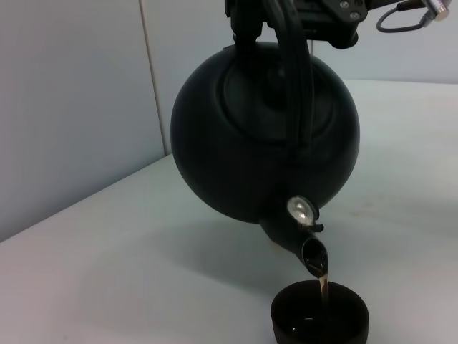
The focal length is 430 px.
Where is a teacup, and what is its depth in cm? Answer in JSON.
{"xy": [318, 319], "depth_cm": 26.1}
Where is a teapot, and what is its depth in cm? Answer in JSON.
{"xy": [243, 151], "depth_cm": 22.8}
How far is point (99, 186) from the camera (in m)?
0.48
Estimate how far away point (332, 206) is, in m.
0.39
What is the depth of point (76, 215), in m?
0.42
